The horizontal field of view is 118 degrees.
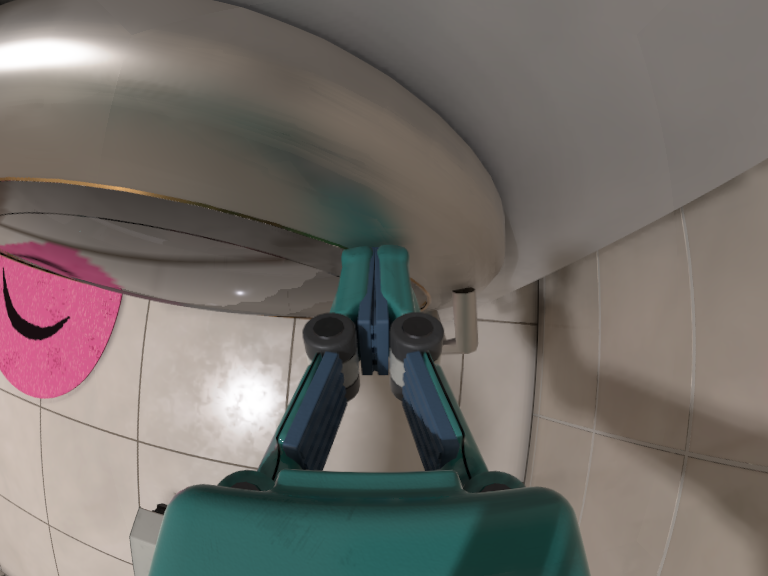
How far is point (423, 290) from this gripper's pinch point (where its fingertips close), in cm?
6.7

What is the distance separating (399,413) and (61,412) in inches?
32.39

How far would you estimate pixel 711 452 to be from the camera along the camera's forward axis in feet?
0.838

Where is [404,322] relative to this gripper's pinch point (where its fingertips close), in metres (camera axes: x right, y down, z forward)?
(0.009, 0.008, -0.034)

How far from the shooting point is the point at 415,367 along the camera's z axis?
91 millimetres

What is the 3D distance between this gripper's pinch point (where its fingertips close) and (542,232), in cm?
12.4

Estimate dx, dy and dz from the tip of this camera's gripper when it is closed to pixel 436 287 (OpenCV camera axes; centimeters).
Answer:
(3.1, -0.2, 6.4)

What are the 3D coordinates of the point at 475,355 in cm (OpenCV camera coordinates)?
(18.4, 13.6, 72.8)

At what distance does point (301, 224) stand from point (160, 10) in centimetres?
7.7

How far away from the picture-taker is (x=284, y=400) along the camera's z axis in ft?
2.262

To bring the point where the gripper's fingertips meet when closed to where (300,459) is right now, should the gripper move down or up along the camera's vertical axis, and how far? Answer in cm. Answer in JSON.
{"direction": "down", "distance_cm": 3.6}

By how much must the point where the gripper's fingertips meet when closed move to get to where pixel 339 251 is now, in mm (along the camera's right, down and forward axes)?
(-14, -16, 10)

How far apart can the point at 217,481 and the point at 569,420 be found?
690 millimetres

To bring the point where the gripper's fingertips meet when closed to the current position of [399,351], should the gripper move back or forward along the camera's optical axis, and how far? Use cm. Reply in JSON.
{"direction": "back", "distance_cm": 3.7}

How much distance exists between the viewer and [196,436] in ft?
2.170

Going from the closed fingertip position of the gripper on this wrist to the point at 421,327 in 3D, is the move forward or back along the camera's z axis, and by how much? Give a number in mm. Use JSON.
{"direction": "back", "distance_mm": 36}

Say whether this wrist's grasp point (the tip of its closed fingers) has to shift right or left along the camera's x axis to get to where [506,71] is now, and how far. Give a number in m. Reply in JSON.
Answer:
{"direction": "right", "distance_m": 0.037}

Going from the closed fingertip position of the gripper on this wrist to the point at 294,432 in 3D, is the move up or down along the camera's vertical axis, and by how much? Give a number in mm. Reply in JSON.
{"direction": "down", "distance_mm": 30}

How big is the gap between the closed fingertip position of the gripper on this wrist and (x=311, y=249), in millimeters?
31

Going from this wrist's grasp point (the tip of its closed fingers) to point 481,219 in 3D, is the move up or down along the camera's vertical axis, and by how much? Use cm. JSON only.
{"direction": "up", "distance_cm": 2.8}
